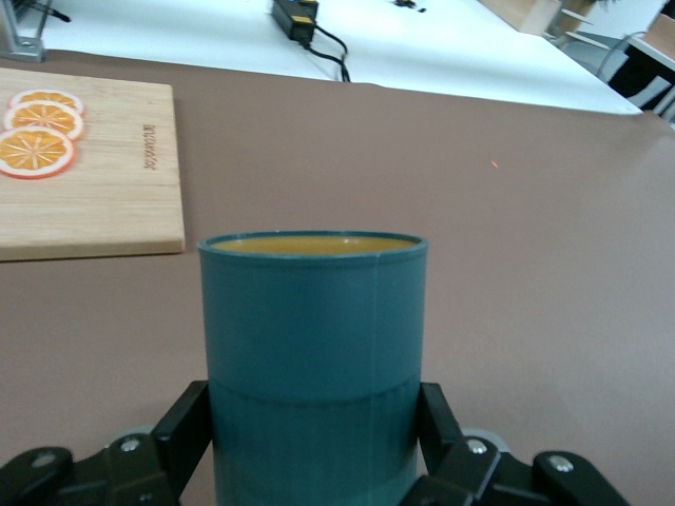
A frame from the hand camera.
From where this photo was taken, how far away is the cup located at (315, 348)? About 114 mm from the camera.
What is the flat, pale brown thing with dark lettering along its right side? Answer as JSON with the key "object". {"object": "wooden cutting board"}
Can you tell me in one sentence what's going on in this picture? A black gripper is around a teal cup with a yellow inside, above a brown surface with a wooden board and citrus slices off to the left.
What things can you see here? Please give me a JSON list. ["cup", "gripper", "wooden board", "citrus slices", "brown surface", "white surface", "black box with a cable"]
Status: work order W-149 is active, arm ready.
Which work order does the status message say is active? W-149
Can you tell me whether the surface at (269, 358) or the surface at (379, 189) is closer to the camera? The surface at (269, 358) is closer to the camera.
